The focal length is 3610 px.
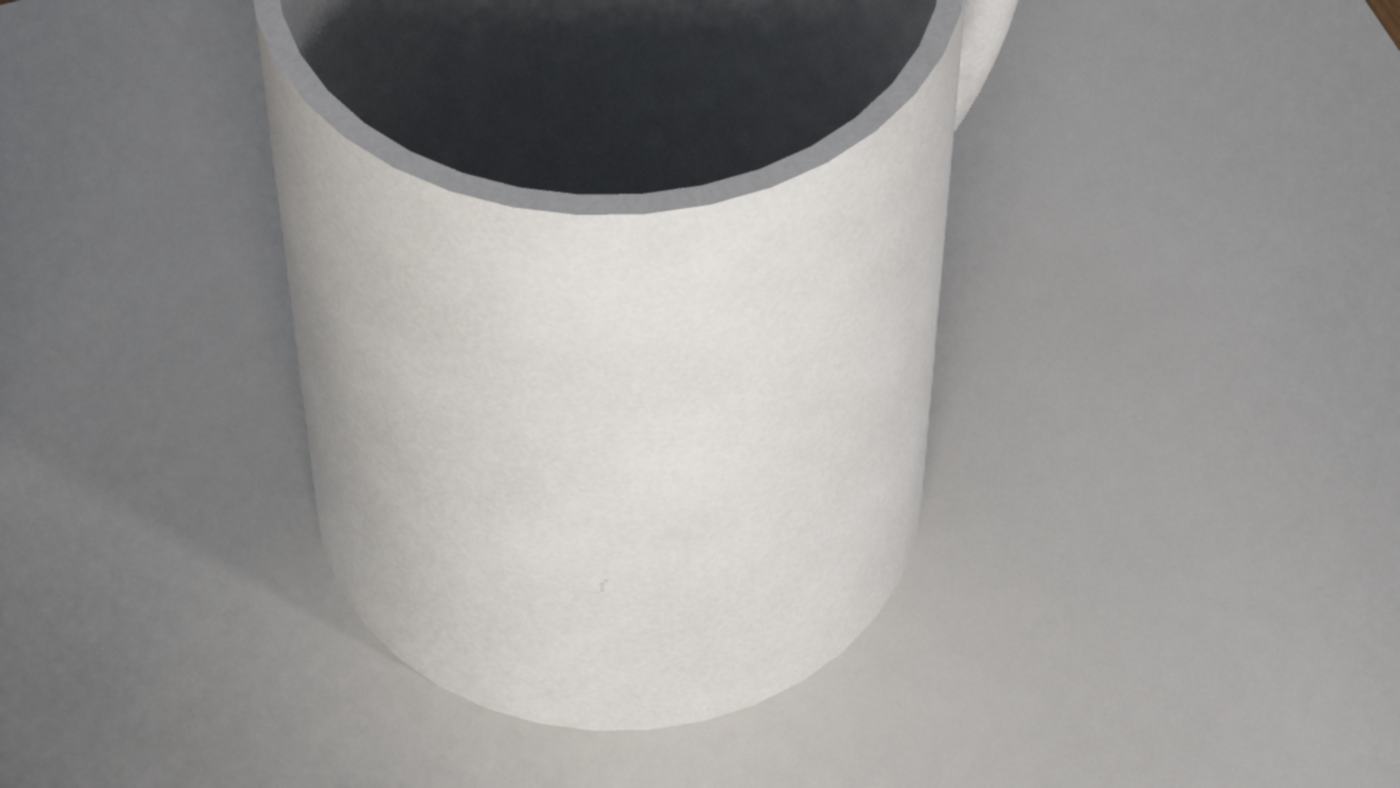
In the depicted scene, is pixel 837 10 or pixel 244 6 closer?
pixel 837 10

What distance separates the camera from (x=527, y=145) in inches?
19.45

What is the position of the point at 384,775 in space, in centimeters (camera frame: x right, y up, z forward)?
(-4.0, -4.9, 46.2)

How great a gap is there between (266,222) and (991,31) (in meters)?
0.11

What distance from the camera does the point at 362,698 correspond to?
46.9cm

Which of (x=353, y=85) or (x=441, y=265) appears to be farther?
(x=353, y=85)

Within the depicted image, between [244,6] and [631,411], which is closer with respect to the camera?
[631,411]

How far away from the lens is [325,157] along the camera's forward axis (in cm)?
40.4

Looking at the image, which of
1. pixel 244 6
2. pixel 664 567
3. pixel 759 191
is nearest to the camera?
pixel 759 191

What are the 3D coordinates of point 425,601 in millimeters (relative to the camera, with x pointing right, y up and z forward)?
(-35, -26, 457)

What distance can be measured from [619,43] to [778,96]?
0.88 inches

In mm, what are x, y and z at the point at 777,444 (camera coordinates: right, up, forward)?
(9, -6, 429)

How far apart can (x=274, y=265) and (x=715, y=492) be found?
0.11 metres

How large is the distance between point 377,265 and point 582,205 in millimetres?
32

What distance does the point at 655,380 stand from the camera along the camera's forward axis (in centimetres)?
41.2

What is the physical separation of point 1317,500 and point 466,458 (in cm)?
12.8

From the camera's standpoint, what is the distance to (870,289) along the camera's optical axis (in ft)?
1.38

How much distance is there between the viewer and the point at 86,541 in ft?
1.59

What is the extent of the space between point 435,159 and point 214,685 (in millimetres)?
77

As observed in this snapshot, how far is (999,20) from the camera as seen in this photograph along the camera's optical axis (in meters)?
0.49

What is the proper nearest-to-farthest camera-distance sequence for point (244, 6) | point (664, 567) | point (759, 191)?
point (759, 191)
point (664, 567)
point (244, 6)

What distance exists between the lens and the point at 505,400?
417mm

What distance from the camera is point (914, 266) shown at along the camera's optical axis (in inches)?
16.89
